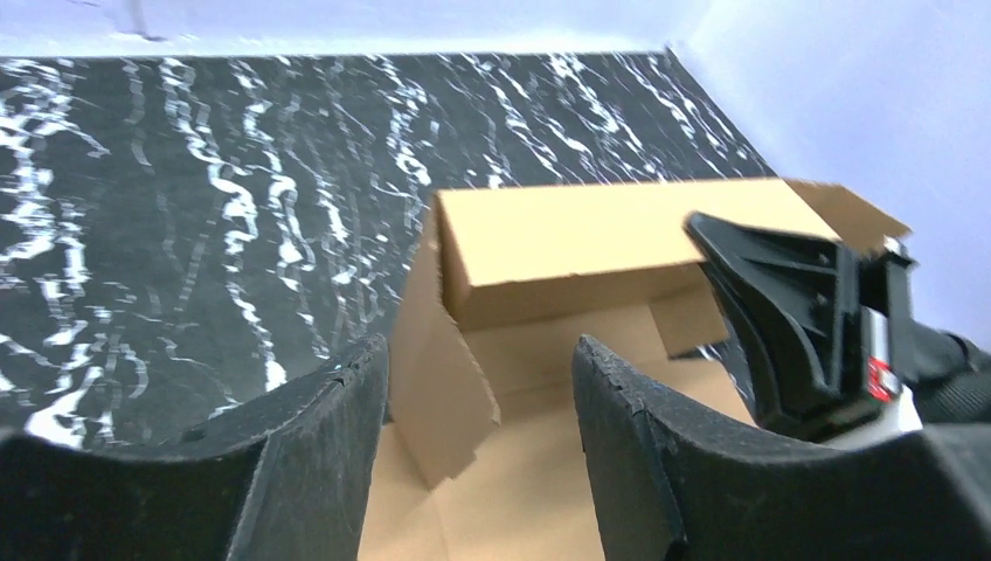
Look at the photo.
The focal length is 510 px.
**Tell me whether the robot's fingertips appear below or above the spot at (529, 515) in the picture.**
Above

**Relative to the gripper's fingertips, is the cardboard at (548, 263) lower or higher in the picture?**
Higher

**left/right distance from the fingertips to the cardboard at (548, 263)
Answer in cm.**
3.3 right

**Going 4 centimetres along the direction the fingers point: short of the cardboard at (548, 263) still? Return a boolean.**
True

